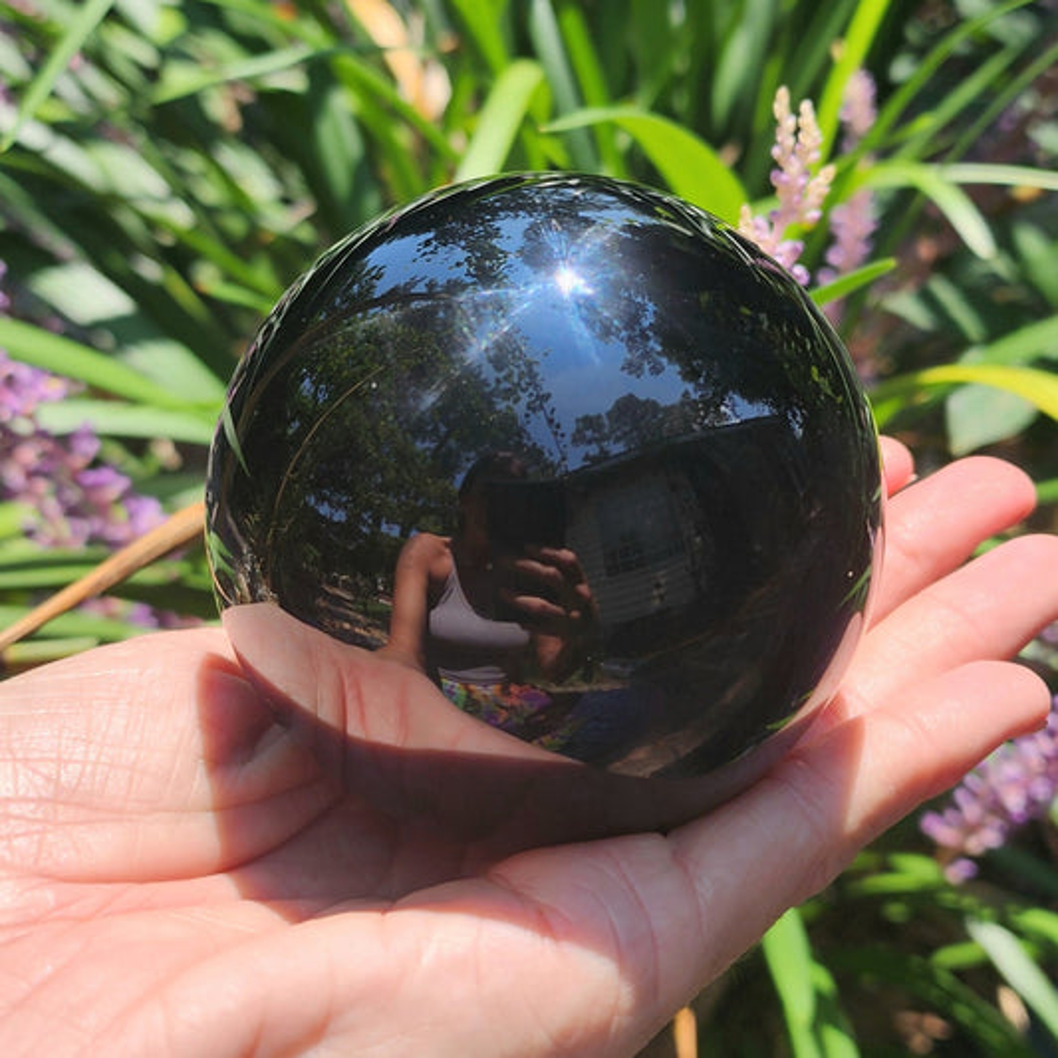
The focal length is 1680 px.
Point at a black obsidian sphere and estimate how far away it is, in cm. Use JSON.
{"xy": [558, 473], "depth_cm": 22.6}
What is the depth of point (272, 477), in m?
0.243
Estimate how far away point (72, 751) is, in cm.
29.4
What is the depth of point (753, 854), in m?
0.263
